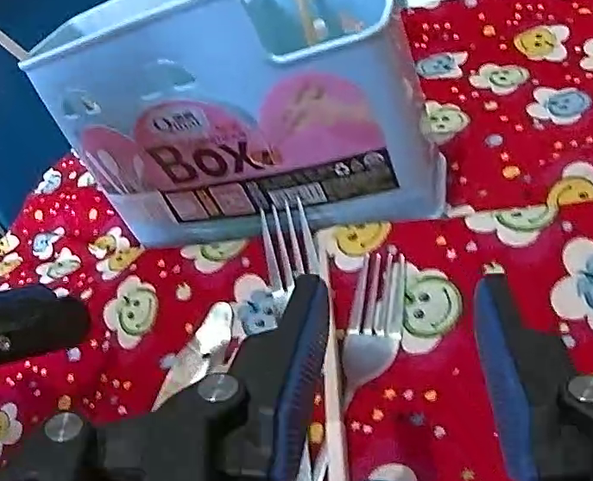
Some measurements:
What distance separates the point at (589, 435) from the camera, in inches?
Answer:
2.7
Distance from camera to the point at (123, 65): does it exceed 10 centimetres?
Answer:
Yes
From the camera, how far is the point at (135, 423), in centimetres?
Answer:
8.6
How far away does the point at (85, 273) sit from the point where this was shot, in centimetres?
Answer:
31.9
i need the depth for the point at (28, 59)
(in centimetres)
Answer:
24.8
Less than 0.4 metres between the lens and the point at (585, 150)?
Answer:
Yes
